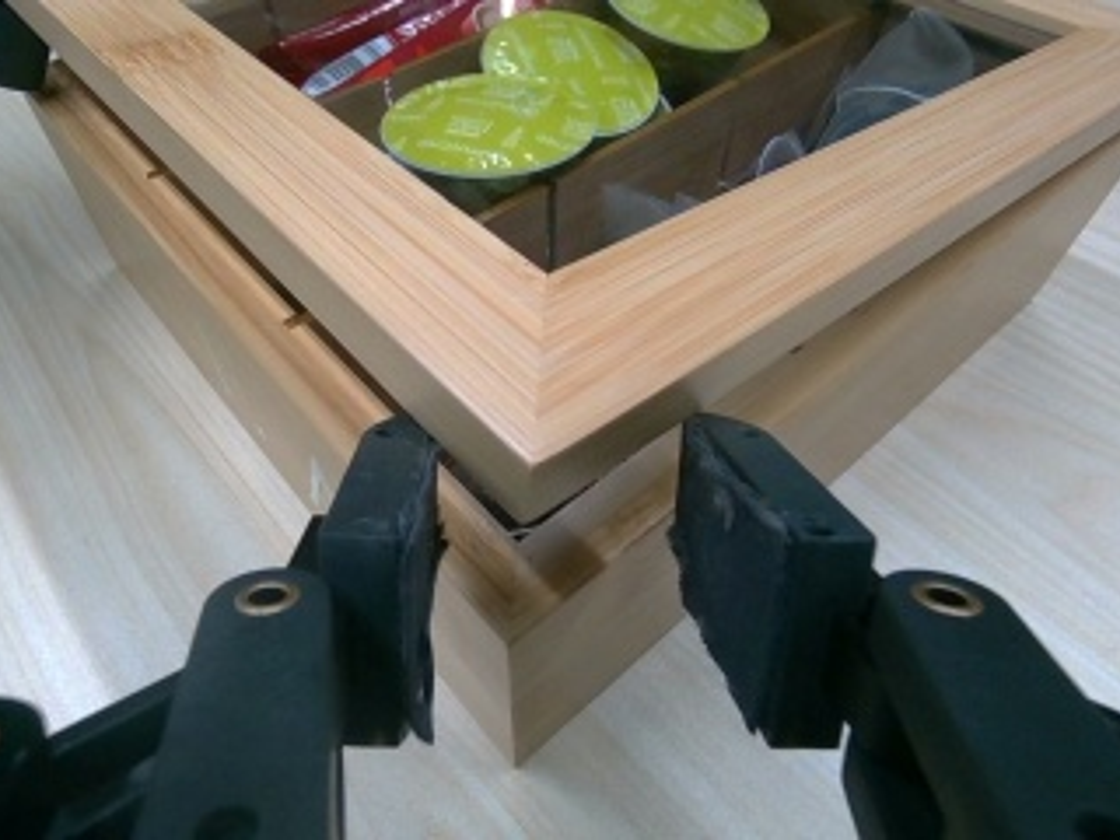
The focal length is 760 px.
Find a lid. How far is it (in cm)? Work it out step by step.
Pixel: (474, 127)
Edge pixels: (383, 126), (593, 126)
Span in pixels = 593 - 383 = 210 px
Real span ~ 5.2 cm
Distance from the camera = focal length * real span / span in pixels = 760 * 5.2 / 210 = 18.8 cm
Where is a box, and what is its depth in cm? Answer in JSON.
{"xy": [789, 309], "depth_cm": 9.9}
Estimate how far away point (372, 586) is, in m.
0.071
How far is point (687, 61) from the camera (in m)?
0.225
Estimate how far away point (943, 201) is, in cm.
12.9
